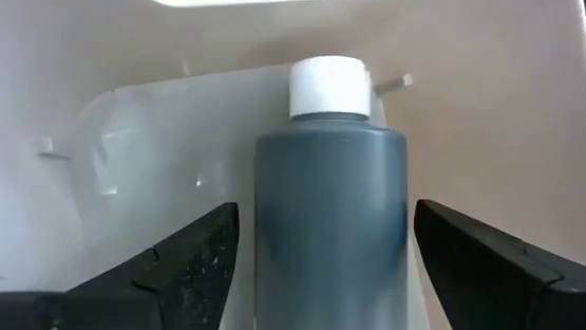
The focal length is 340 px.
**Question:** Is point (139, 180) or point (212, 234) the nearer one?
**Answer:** Going with point (212, 234).

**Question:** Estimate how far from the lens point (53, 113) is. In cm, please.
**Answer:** Estimated at 11.4cm.

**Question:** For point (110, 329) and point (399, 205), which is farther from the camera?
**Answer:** Point (399, 205) is the farther one.

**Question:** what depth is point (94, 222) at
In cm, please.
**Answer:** It's about 11.6cm away.

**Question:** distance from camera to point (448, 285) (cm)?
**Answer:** Its depth is about 9.3cm.

